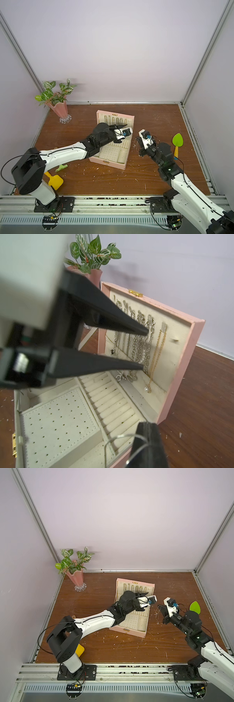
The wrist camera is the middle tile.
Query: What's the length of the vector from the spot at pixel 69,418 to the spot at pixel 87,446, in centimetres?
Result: My estimate is 5.5 cm.
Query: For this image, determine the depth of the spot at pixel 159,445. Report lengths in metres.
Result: Estimated at 0.068 m.
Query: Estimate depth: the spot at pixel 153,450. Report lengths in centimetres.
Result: It's 6.6 cm away.
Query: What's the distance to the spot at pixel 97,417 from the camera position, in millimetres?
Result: 243 mm, roughly.
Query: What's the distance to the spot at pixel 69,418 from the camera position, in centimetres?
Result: Around 25.1 cm.
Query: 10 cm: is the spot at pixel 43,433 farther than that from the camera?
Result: Yep
